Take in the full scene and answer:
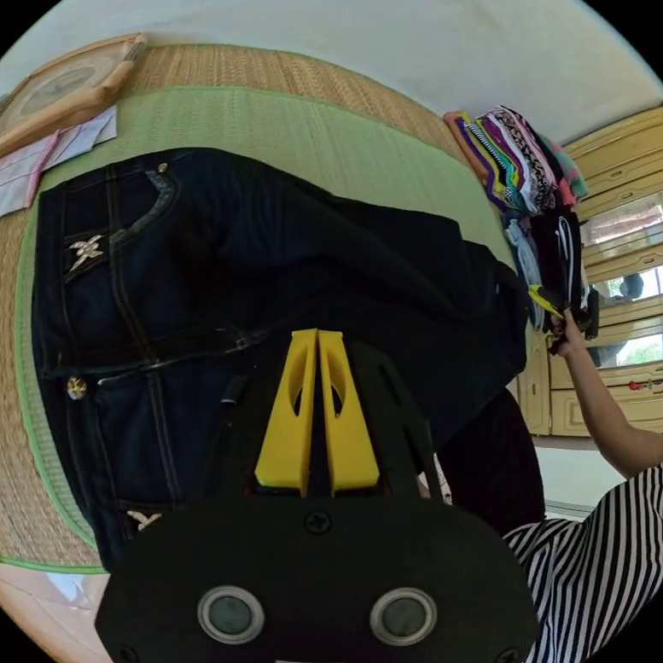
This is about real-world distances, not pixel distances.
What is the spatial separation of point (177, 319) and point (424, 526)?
27.8cm

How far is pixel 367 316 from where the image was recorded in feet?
1.184

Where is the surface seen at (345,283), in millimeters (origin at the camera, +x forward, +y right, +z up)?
(350, 20, 70)

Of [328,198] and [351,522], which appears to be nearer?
[351,522]

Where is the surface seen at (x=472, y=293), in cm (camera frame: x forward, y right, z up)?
(47.0, 30.5, 8.5)

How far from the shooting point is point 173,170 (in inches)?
9.55

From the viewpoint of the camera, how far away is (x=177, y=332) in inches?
9.17

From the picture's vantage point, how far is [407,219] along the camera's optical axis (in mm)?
400

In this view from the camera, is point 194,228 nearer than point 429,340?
Yes

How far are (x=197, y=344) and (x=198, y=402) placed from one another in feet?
0.215

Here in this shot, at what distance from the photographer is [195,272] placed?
9.82 inches

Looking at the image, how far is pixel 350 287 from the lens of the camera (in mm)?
353

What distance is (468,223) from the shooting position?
64.5 cm

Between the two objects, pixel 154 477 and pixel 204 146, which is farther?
pixel 204 146

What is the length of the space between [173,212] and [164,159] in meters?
0.110

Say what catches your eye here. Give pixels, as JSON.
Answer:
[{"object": "wood-framed clock", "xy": [59, 90]}]

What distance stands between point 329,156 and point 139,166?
348mm

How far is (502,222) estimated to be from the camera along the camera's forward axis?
0.838 meters
